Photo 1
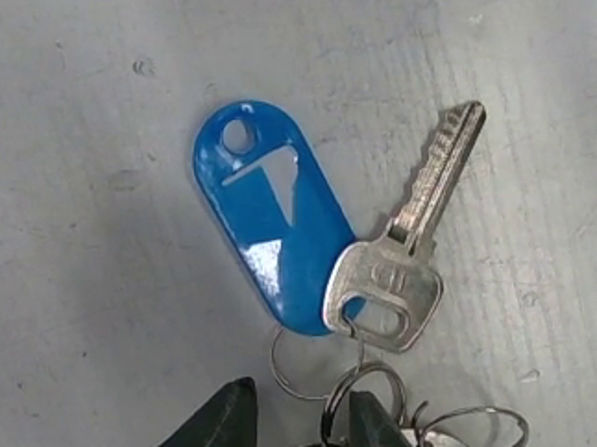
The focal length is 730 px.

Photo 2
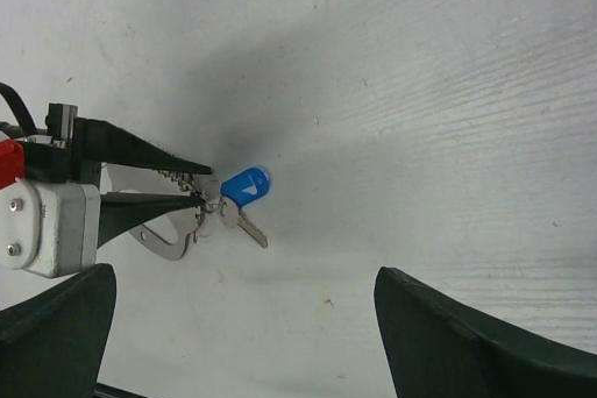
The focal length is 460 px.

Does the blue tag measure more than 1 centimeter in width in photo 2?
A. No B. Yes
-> B.
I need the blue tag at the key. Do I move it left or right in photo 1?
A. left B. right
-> B.
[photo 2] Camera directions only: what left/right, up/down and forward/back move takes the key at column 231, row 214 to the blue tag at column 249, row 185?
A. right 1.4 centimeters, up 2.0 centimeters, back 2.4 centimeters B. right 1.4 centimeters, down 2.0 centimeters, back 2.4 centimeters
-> A.
